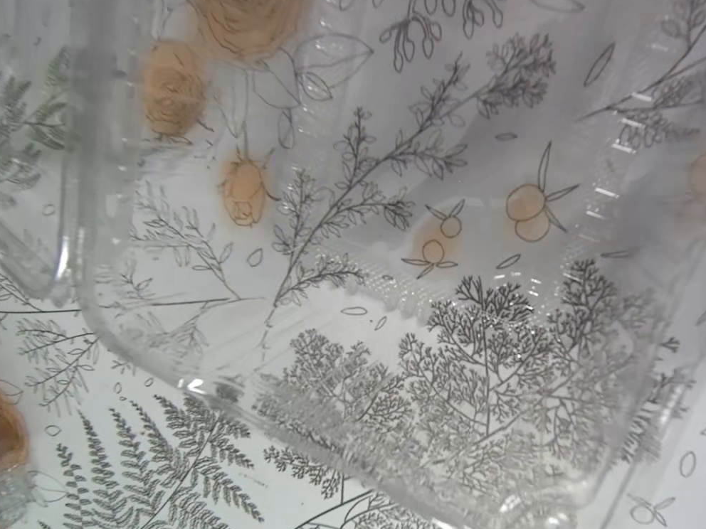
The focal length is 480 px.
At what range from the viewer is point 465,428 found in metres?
0.147

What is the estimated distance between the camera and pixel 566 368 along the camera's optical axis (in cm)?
13.0

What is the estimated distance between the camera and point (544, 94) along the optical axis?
0.409ft

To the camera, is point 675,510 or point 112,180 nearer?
point 675,510

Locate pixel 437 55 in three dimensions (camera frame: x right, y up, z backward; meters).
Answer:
(0.025, 0.054, -0.136)

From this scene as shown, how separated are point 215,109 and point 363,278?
2.79 inches

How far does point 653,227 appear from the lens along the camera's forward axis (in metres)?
0.116

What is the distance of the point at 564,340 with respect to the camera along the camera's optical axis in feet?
0.425

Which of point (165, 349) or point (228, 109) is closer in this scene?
point (228, 109)

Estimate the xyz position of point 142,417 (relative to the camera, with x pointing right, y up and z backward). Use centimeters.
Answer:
(-8.2, -5.9, -20.8)

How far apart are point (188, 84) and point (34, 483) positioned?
0.190 meters

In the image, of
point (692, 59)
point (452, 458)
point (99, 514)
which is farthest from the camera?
point (99, 514)

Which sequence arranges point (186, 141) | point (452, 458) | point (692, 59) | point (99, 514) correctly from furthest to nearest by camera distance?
1. point (99, 514)
2. point (186, 141)
3. point (452, 458)
4. point (692, 59)

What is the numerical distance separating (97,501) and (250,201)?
0.153 m

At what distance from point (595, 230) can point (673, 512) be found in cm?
8.1

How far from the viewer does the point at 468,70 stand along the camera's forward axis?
0.437ft

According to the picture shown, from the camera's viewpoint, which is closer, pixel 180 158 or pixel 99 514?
pixel 180 158

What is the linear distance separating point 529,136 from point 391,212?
0.045 metres

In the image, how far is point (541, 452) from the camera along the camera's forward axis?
13.7 cm

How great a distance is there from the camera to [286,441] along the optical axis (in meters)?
0.179

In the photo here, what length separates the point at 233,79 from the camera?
16.6 centimetres

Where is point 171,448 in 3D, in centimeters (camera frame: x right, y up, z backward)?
(-7.0, -7.0, -20.4)

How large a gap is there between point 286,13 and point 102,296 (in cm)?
12.3
